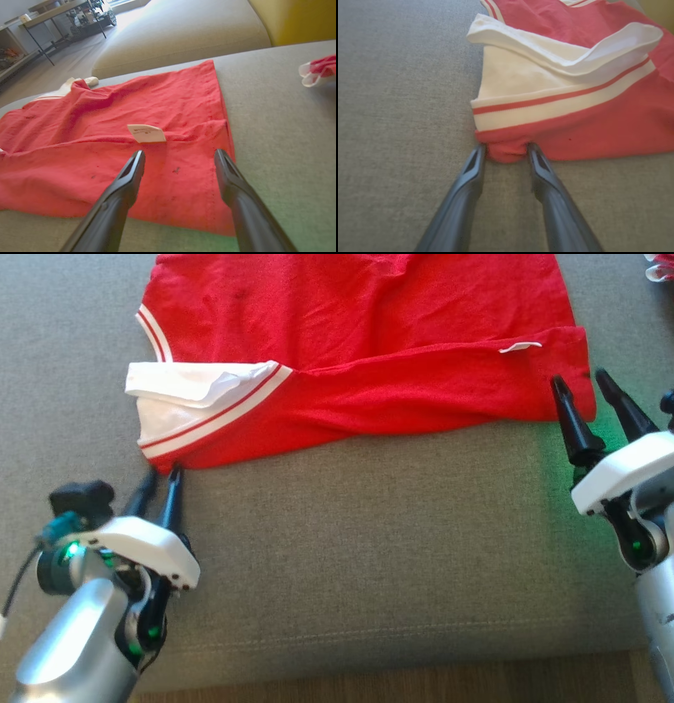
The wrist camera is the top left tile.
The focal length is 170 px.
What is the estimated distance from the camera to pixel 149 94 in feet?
0.81

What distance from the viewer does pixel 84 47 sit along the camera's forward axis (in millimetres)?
2192

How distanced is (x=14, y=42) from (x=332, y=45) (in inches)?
112.92

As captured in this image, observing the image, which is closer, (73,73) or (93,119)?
(93,119)

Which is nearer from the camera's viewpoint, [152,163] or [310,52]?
[152,163]

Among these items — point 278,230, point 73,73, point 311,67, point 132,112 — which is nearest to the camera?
point 278,230

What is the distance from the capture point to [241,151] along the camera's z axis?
0.15 metres

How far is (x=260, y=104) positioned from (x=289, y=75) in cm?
6.6

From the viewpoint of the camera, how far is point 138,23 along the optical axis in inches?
27.97

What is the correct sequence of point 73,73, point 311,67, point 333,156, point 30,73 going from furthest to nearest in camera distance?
point 30,73 → point 73,73 → point 311,67 → point 333,156

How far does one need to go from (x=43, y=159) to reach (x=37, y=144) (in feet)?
0.23

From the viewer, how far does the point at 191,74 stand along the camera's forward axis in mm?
257

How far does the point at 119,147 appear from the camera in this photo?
6.73 inches

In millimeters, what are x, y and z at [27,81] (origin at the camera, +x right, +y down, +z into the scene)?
(-1552, -492, 1948)

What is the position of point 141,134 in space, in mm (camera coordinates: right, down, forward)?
(-24, 8, 161)

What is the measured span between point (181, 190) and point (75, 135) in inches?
6.30

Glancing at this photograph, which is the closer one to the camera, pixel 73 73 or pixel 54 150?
pixel 54 150

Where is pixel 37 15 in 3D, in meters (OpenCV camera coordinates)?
(-1.709, -1.450, 2.254)

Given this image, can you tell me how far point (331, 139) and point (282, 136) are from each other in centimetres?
3.7

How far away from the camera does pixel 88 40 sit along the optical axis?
2356mm

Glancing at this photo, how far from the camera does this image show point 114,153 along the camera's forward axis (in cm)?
16.8

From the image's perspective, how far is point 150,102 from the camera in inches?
9.16

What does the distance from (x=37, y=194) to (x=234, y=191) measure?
18.3 cm
